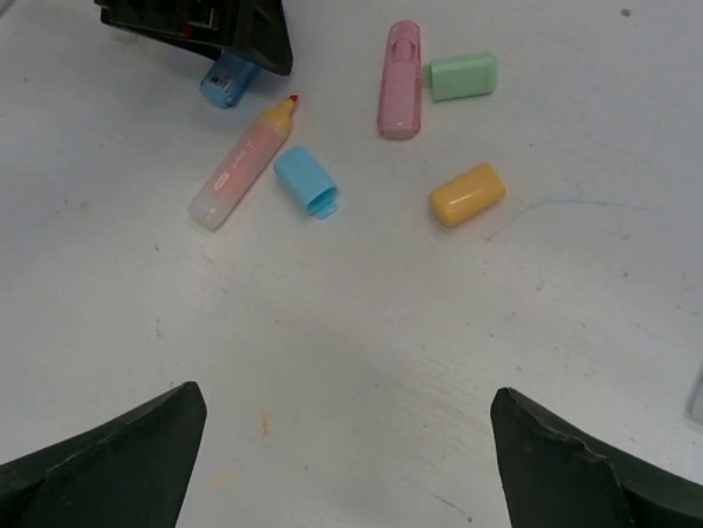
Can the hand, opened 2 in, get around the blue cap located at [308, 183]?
Yes.

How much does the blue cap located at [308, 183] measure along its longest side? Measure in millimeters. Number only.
47

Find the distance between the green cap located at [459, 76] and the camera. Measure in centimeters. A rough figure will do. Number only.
33

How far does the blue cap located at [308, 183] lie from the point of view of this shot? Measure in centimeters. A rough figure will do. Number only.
32

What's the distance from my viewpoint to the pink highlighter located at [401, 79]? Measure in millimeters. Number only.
337

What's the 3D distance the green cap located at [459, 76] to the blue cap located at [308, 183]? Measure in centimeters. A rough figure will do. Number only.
11

